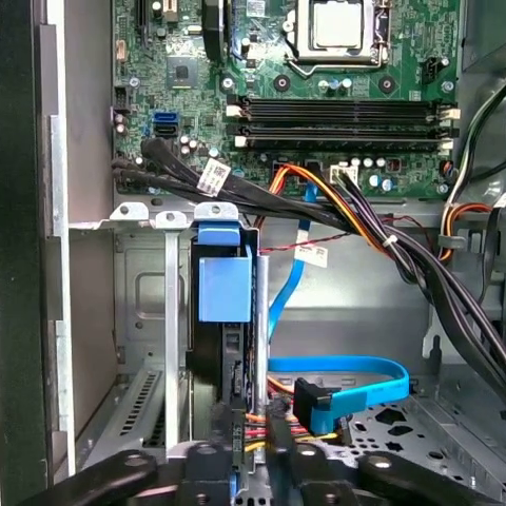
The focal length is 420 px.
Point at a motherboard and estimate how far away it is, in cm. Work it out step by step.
Pixel: (330, 86)
Edge pixels: (113, 99), (454, 99)
Size in pixels = 454 - 113 = 341 px
Actual size: about 24.1 cm
Distance = focal length * actual size / size in pixels = 420 * 24.1 / 341 = 29.7 cm
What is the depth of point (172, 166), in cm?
24.3
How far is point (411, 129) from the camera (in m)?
0.29
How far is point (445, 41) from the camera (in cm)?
29.3
